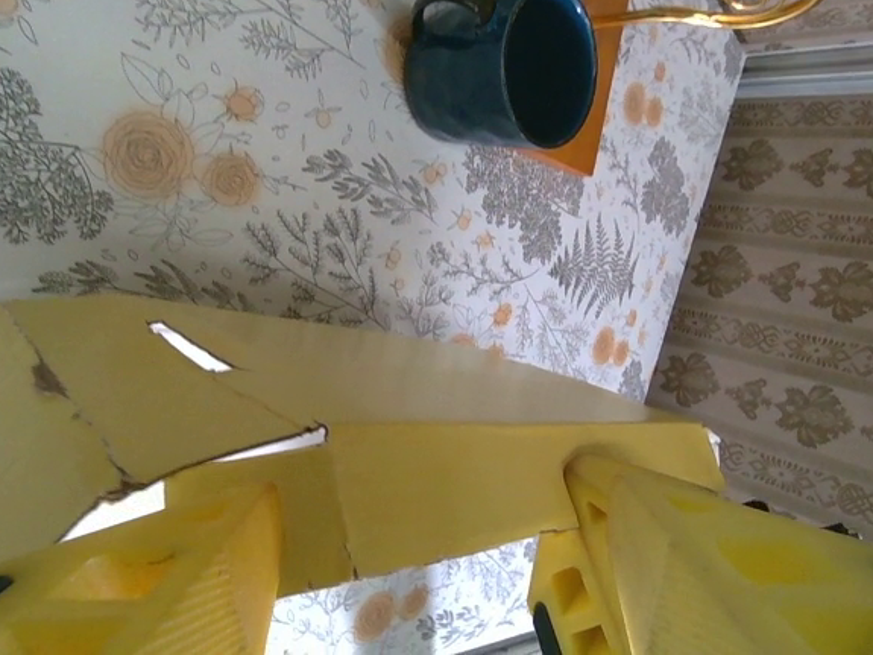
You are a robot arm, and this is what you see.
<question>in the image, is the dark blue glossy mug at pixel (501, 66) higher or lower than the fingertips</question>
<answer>Higher.</answer>
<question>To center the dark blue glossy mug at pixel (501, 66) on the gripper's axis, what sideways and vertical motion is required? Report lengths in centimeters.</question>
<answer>Right: 3.1 cm / up: 4.4 cm.</answer>
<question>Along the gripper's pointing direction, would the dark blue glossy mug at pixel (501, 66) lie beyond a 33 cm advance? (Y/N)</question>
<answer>N.</answer>
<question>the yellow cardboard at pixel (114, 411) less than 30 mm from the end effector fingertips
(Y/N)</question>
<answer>N.</answer>
